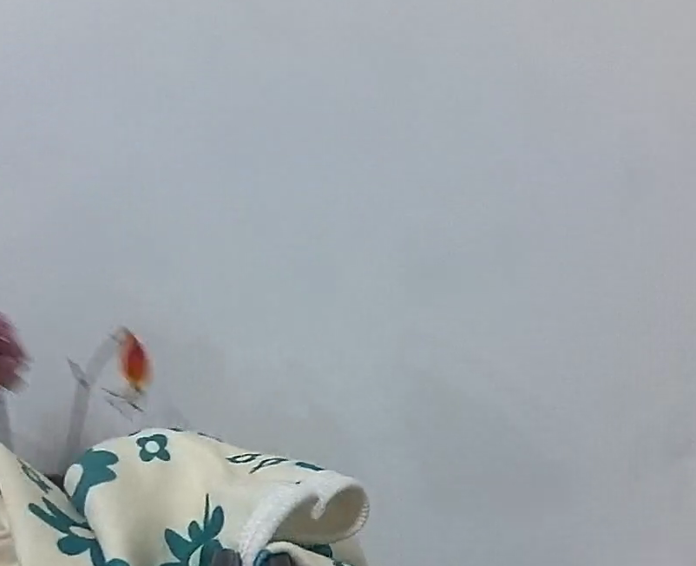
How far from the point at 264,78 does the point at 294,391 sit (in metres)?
0.283

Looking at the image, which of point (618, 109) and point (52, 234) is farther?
point (52, 234)

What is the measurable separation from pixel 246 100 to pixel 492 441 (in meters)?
0.370

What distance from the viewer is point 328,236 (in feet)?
1.849

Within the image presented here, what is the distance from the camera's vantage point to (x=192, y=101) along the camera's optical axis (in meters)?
0.568

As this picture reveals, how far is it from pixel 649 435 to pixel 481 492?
0.166 meters

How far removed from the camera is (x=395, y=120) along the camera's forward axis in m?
0.546

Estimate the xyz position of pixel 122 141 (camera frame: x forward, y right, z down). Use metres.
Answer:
(0.581, -0.207, -0.140)

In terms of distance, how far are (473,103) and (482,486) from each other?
0.334 meters

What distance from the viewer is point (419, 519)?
566mm

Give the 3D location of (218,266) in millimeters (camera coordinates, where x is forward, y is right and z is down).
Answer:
(579, -116, -16)

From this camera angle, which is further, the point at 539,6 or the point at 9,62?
the point at 9,62

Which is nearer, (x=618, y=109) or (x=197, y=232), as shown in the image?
(x=618, y=109)

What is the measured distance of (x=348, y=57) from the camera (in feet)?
1.791

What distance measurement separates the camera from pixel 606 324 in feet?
1.749

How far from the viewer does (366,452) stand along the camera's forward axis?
571 millimetres

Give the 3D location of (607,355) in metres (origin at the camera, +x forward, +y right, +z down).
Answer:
(0.535, 0.229, 0.054)

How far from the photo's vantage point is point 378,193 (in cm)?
55.4

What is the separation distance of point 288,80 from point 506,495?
0.415 metres

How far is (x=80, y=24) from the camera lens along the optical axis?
57.0 cm

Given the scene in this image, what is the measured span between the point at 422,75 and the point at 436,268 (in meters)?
0.168
